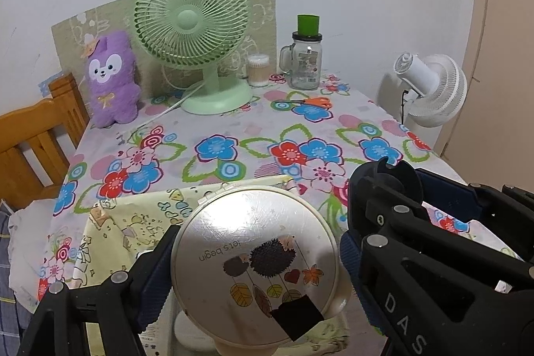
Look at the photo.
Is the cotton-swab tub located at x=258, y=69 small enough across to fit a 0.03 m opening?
No
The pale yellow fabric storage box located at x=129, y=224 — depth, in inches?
8.4 in from the camera.
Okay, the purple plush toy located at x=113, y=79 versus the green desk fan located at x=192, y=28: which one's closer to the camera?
The green desk fan is in front.
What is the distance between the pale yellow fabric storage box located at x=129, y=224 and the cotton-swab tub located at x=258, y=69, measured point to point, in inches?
Estimated: 19.0 in.
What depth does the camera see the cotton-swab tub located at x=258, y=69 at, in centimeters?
57.0 cm, roughly.
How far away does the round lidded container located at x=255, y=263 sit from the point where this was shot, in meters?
It's about 0.094 m away.
